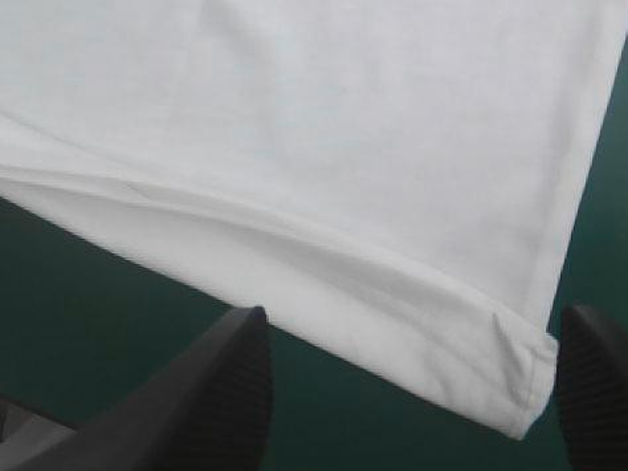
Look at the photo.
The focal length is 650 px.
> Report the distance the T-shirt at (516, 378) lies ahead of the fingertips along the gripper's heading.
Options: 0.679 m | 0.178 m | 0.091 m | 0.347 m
0.091 m
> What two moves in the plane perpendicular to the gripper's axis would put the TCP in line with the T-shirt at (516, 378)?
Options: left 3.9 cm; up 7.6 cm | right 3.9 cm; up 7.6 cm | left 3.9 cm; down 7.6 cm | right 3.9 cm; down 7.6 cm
right 3.9 cm; down 7.6 cm
